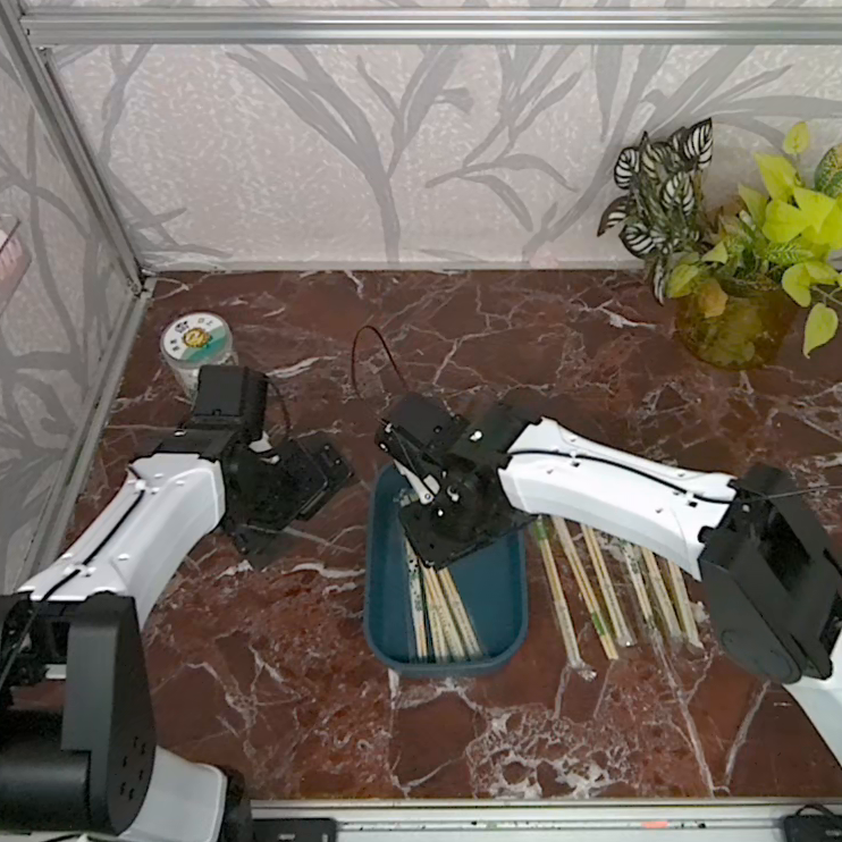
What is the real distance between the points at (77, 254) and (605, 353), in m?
0.73
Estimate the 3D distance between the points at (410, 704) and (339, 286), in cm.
59.6
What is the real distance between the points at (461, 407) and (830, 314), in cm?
45.5
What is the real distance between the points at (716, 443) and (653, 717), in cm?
34.5
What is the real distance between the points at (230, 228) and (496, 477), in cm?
73.0
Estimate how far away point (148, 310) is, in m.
1.20
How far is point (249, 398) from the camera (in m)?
0.75
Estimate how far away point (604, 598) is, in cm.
91.0
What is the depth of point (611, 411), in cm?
107.8
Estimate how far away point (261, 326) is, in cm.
116.6
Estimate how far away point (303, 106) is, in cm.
106.5
